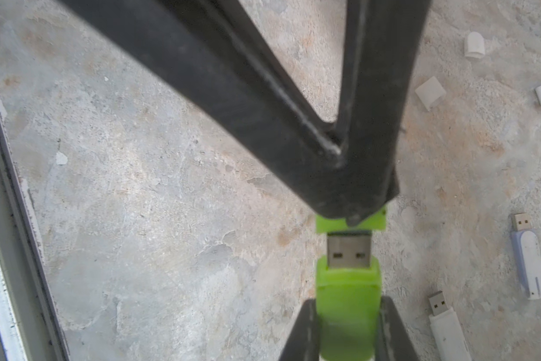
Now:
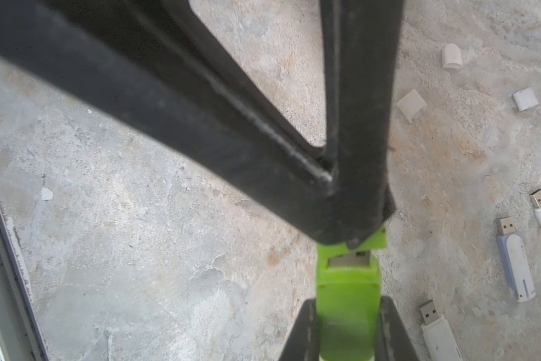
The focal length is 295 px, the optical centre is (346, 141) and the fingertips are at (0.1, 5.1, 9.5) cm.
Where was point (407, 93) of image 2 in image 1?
[426, 80]
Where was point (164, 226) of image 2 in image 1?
[176, 198]
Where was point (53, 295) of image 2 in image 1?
[64, 258]
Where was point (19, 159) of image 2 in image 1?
[35, 122]
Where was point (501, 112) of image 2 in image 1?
[522, 106]
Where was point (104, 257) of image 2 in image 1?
[116, 225]
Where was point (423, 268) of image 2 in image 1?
[434, 259]
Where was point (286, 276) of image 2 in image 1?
[295, 256]
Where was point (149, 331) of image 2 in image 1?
[157, 301]
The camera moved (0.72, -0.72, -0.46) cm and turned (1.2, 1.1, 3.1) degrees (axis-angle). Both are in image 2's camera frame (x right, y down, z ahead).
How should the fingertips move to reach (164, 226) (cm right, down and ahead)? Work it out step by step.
Same point in image 1: (176, 198)
Lens distortion: small, but non-square pixels can throw off triangulation
Depth ≈ 19.9 cm
Right of the camera ≈ -12.2 cm
Down from the camera ≈ 5.3 cm
Offset = (right, down, depth) - fingertips = (-12.2, 5.3, 19.9) - (0.1, 5.1, 9.5) = (-12.3, 0.2, 10.4) cm
Between the fingers? no
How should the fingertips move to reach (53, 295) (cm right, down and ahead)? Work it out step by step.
Same point in image 1: (64, 258)
Lens distortion: small, but non-square pixels can throw off triangulation
Depth ≈ 17.9 cm
Right of the camera ≈ -17.9 cm
Down from the camera ≈ 8.7 cm
Offset = (right, down, depth) - fingertips = (-17.9, 8.7, 17.9) - (0.1, 5.1, 9.5) = (-18.0, 3.6, 8.4) cm
Between the fingers? no
